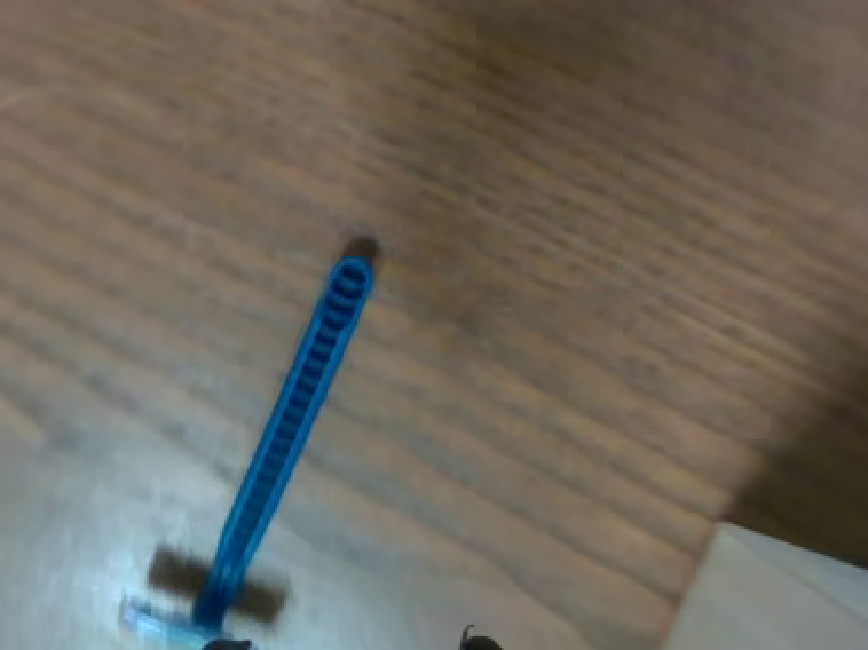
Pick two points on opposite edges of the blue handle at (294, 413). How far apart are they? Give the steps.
Actual size ≈ 11.2 cm
Opposite edges: (204, 625), (361, 259)
Size in the image = sqrt((361 - 204)^2 + (625 - 259)^2) = 398 px
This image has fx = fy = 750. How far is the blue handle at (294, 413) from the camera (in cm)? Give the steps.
Distance = focal length * actual size / size in the image = 750 * 11.2 / 398 = 21.1 cm
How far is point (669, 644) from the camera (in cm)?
21.2
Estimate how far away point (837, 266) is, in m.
0.193
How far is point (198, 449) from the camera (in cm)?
20.5
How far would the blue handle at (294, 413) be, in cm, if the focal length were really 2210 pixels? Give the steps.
Distance = focal length * actual size / size in the image = 2210 * 11.2 / 398 = 62.2 cm
